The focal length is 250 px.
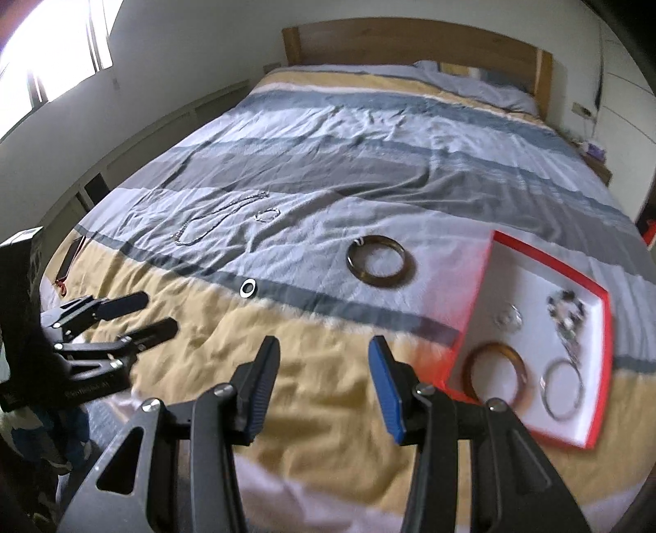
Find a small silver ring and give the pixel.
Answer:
(249,286)

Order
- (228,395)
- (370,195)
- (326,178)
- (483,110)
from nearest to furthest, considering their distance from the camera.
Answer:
(228,395)
(370,195)
(326,178)
(483,110)

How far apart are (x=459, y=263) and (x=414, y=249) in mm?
60

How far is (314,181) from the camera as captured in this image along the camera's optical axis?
1.371ft

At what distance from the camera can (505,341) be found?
0.208 metres

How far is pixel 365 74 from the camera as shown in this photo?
1.023 meters

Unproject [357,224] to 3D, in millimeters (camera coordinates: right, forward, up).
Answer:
(44, 337, 70)

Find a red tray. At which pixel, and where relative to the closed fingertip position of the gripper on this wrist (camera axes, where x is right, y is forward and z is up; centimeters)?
[490,283], offset (19.5, 12.2, 2.8)

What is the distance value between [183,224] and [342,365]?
0.368 meters

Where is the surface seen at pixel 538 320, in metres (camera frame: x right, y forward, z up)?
(0.249, 0.210, -0.052)

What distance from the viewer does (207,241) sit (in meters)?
0.354

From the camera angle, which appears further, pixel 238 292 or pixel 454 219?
pixel 454 219

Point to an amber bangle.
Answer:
(498, 373)

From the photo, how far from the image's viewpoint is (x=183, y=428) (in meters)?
0.061

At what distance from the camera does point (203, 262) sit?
327 mm

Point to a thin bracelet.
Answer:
[267, 214]

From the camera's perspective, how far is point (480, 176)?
39.5 cm

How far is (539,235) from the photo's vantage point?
0.280 metres

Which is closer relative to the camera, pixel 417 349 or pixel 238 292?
pixel 417 349

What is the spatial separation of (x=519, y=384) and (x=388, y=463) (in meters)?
0.149

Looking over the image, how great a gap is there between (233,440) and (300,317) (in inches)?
7.69

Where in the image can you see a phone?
(72, 256)

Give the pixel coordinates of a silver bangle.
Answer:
(562, 390)
